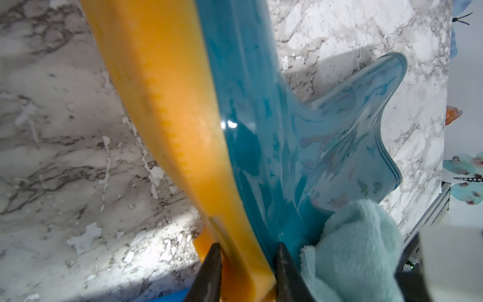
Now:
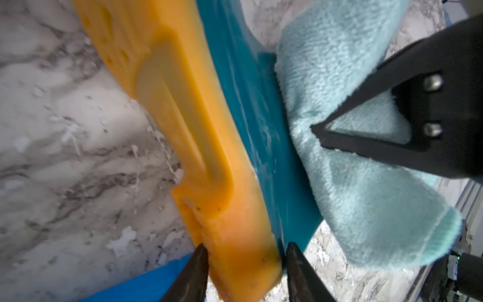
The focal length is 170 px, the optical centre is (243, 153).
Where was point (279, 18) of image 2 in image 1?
[286, 12]
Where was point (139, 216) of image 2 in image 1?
[106, 213]
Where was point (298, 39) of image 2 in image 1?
moved
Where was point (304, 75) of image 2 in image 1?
moved
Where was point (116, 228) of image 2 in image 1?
[78, 224]
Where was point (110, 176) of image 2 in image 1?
[74, 168]
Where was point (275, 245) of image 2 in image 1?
moved
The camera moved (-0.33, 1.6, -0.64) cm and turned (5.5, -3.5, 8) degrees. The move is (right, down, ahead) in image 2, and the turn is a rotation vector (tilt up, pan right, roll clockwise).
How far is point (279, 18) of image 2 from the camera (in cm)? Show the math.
Match in image 1: (286, 12)
Lens distortion: small, but non-square pixels can throw off triangulation
Depth: about 16.3 cm
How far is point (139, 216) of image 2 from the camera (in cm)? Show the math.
Match in image 1: (106, 213)
Lens distortion: small
Without the rotation = (106, 213) rotated by (-5.5, 3.5, -8) degrees = (127, 247)
Parallax in y = 247 - 216 = 31 px
Pixels from centre = 247 - 153 = 94 px
Depth = (focal length * move down - pixels from centre * move ahead) / parallax = (170 * 1.6 - 94 * (-0.64)) / 31 = (272 - (-60.16)) / 31 = 332.16 / 31 = 10.7 cm
